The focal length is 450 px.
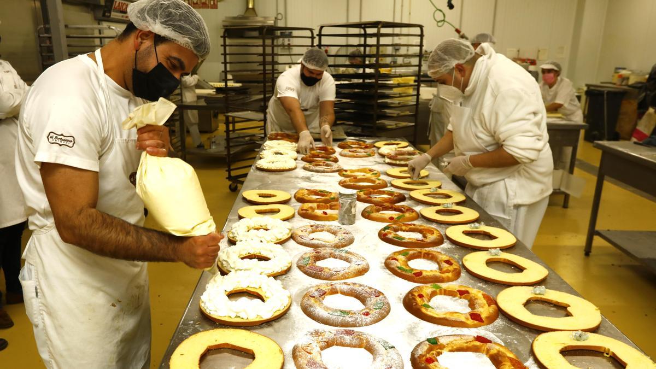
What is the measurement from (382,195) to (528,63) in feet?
28.6

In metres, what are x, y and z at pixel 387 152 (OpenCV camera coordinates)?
(0.49, -0.26, 3.68)

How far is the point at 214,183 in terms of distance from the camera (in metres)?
6.21

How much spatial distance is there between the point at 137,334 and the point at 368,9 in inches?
391

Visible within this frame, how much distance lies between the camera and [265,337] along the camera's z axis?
1317 millimetres

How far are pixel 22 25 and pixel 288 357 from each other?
4.54 m

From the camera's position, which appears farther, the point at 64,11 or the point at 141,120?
the point at 64,11

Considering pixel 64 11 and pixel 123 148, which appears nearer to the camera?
pixel 123 148

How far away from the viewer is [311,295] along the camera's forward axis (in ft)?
5.08

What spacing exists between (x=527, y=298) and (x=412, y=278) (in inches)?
15.8

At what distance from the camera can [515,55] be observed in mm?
10609

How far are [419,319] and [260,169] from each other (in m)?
2.02

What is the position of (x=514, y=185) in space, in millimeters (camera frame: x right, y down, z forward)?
(1109, 7, 2666)

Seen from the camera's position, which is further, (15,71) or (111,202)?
(15,71)

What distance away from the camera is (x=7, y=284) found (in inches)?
127

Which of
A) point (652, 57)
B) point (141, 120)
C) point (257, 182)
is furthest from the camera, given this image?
point (652, 57)

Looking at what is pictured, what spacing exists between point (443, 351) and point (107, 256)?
3.40 feet

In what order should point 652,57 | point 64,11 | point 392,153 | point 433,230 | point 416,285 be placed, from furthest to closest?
point 652,57
point 64,11
point 392,153
point 433,230
point 416,285

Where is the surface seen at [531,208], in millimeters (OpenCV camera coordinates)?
(1271, 147, 2793)

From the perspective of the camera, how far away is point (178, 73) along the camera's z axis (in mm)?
1570

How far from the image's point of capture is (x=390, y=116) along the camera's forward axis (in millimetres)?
5129

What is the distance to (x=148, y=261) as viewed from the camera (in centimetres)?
135

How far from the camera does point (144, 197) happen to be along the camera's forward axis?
135 cm
